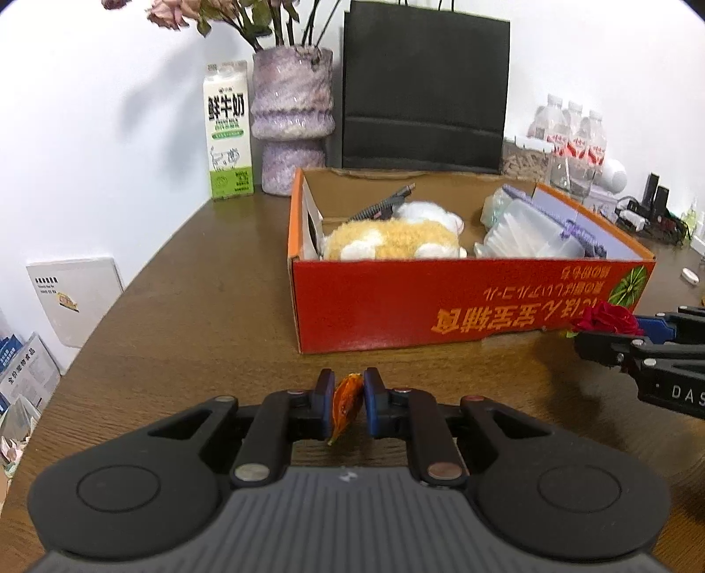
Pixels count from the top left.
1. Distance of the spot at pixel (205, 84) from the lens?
roughly 40.2 centimeters
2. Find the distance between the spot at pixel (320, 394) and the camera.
roughly 10.6 centimeters
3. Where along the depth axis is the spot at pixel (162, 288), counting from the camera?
roughly 28.2 centimeters
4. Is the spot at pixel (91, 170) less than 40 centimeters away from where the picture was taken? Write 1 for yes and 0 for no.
0
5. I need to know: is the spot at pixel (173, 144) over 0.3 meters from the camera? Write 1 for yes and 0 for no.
1
